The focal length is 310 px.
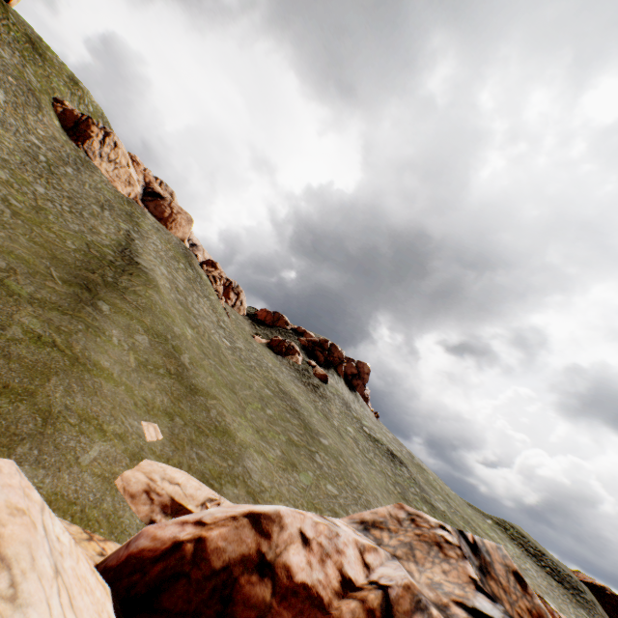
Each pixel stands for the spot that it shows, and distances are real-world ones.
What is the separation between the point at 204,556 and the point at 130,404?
9.75m

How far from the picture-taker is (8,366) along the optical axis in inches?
391

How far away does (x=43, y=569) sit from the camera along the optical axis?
10.0ft

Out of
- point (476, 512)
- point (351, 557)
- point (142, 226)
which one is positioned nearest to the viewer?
point (351, 557)

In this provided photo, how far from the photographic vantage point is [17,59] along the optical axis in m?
43.1

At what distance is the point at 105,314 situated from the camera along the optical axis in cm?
1709

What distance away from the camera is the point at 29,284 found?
14.5 m

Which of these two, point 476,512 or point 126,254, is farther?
point 476,512

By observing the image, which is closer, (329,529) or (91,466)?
(329,529)

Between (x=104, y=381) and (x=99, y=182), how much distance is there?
1466 inches

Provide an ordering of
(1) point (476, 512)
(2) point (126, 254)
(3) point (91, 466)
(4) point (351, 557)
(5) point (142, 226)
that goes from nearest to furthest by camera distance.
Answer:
(4) point (351, 557) < (3) point (91, 466) < (2) point (126, 254) < (5) point (142, 226) < (1) point (476, 512)

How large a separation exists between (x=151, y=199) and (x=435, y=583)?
197ft

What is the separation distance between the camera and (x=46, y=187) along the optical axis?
26203 mm

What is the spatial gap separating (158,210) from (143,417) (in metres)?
47.5

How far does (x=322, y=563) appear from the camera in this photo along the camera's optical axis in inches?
261

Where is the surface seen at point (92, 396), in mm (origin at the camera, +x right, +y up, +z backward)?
(-8068, -3252, -11500)

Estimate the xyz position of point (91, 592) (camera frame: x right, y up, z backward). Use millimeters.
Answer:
(-2838, -3694, -4027)

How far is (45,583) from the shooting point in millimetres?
2936

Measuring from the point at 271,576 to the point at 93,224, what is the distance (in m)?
31.1

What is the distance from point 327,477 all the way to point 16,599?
22.4 m

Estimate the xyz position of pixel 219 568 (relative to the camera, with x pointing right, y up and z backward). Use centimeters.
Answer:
(-155, -450, -537)

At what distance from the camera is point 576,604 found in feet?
143

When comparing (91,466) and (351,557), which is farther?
(91,466)
